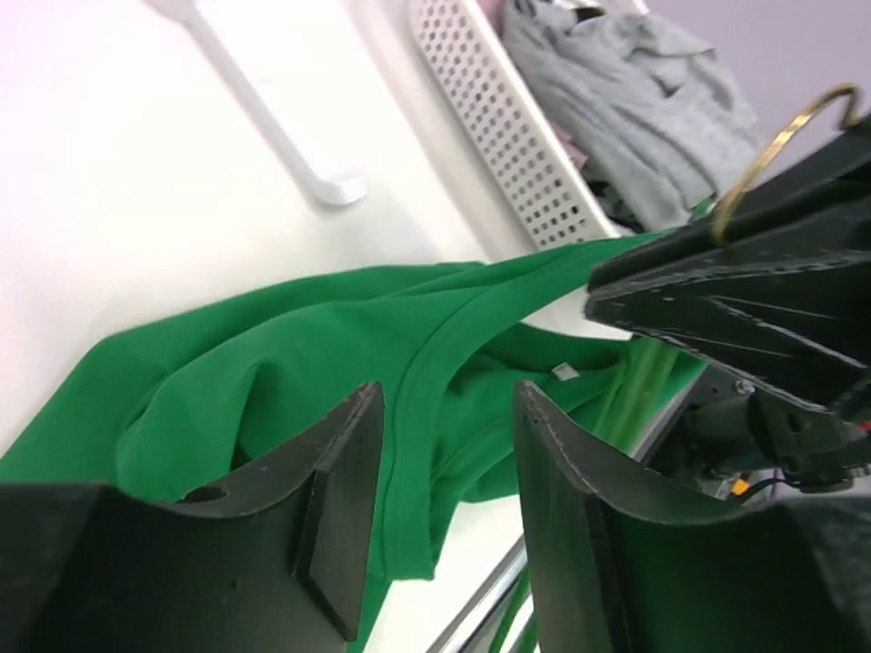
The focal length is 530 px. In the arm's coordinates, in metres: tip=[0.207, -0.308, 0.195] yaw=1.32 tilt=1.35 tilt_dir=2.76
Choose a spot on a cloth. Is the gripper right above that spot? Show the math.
Cloth: at (150, 418)
Going straight down, the gripper lands at: (284, 483)
Offset right in the picture ≈ -0.072 m
Offset up in the picture ≈ 0.016 m
Picture right, in the arm's axes = (cos(yaw), sin(yaw)) = (cos(1.32), sin(1.32)) = (0.248, 0.969)
Picture up, in the arm's axes = (-sin(yaw), cos(yaw)) = (-0.969, 0.248)
Move = offset right × picture right + offset up × picture up = -0.072 × (0.248, 0.969) + 0.016 × (-0.969, 0.248) = (-0.033, -0.066) m
New position = tip + move = (0.207, -0.308) + (-0.033, -0.066) = (0.174, -0.374) m
Distance to move = √((-0.033)² + (-0.066)²) = 0.074 m
Lined up (within 0.02 m)? 0.074 ≥ 0.02, so no
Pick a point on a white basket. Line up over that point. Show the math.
White basket: at (554, 204)
Going straight down, the gripper lands at: (284, 483)
Offset right in the picture ≈ 0.158 m
Offset up in the picture ≈ 0.207 m
Picture right, in the arm's axes = (cos(yaw), sin(yaw)) = (cos(1.32), sin(1.32)) = (0.248, 0.969)
Picture up, in the arm's axes = (-sin(yaw), cos(yaw)) = (-0.969, 0.248)
Move = offset right × picture right + offset up × picture up = 0.158 × (0.248, 0.969) + 0.207 × (-0.969, 0.248) = (-0.161, 0.204) m
New position = tip + move = (0.207, -0.308) + (-0.161, 0.204) = (0.046, -0.104) m
Distance to move = √((-0.161)² + 0.204²) = 0.260 m
Lined up already (within 0.02 m)? 0.260 ≥ 0.02, so no
